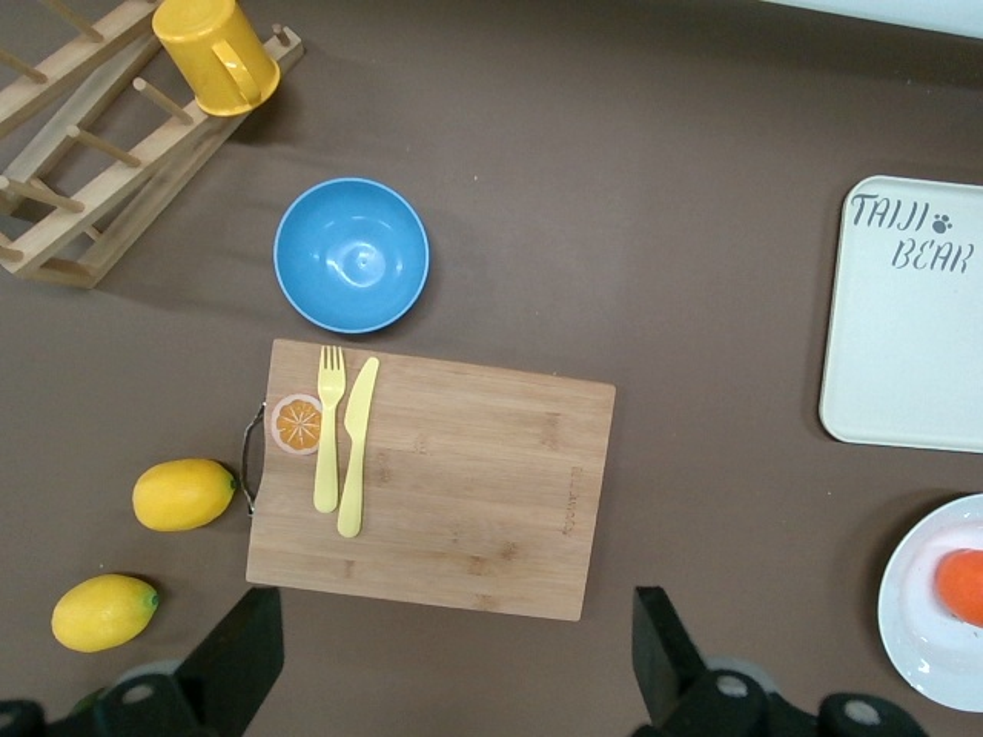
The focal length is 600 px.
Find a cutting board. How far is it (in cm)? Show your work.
Pixel: (438, 478)
Edge pixels: (265, 461), (598, 504)
Size in the image = √((598 - 265)² + (504 - 461)²) = 336 px
True size ≈ 32.4 cm
Distance from the camera = focal length · true size / size in the image = 600 · 32.4 / 336 = 57.9 cm
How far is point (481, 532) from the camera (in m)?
0.580
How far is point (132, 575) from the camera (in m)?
0.580
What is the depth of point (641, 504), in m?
0.597
